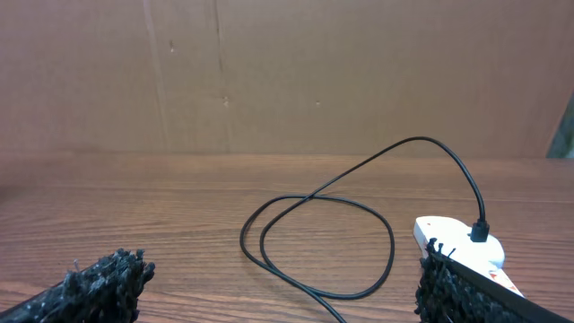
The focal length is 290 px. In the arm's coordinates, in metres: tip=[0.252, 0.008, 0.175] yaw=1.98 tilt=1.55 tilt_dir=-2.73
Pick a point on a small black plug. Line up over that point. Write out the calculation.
Small black plug: pixel (479, 233)
Going straight down, the gripper lands: below the picture
Gap right in the picture ≈ 0.190 m
Gap up in the picture ≈ 0.159 m
Picture right, in the arm's axes = (cos(yaw), sin(yaw)) = (cos(1.98), sin(1.98)) = (-0.398, 0.917)
Picture up, in the arm's axes = (-sin(yaw), cos(yaw)) = (-0.917, -0.398)
Move = gap right · picture right + gap up · picture up = 0.190 · (-0.398, 0.917) + 0.159 · (-0.917, -0.398) = (-0.221, 0.111) m
New position = tip + move = (0.252, 0.008) + (-0.221, 0.111) = (0.031, 0.119) m
Length of the move = √((-0.221)² + 0.111²) = 0.247 m
Lined up already (within 0.02 m)? 0.247 ≥ 0.02, so no
